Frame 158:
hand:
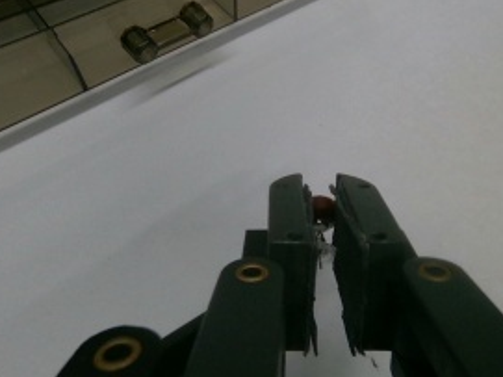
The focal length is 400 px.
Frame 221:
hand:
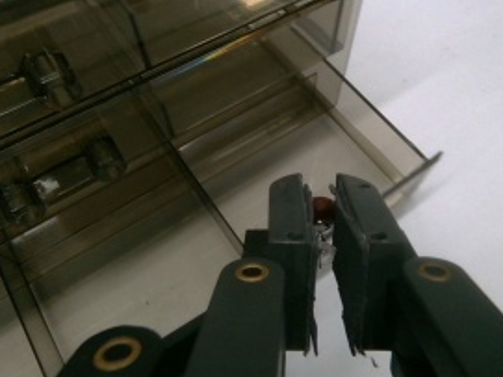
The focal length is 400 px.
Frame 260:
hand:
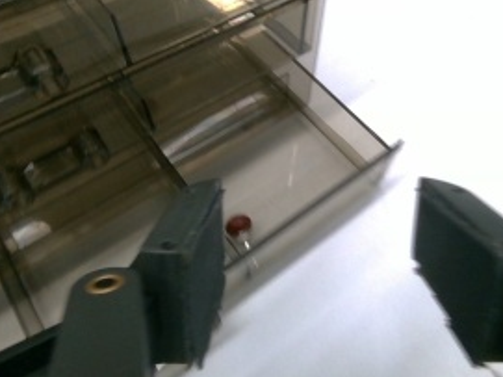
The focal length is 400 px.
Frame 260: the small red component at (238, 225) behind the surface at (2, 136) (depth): 4.8 cm
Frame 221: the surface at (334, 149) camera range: 18.4 cm
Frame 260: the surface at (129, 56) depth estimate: 12.4 cm
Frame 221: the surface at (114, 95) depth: 11.4 cm
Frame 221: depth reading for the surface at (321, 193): 17.4 cm
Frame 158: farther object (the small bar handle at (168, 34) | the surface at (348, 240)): the small bar handle at (168, 34)
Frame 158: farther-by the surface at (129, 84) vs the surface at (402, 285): 9.7 cm
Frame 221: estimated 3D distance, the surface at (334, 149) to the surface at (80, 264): 11.8 cm
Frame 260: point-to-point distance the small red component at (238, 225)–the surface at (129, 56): 7.6 cm
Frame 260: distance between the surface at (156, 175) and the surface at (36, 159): 6.1 cm
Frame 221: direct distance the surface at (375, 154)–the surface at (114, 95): 11.3 cm
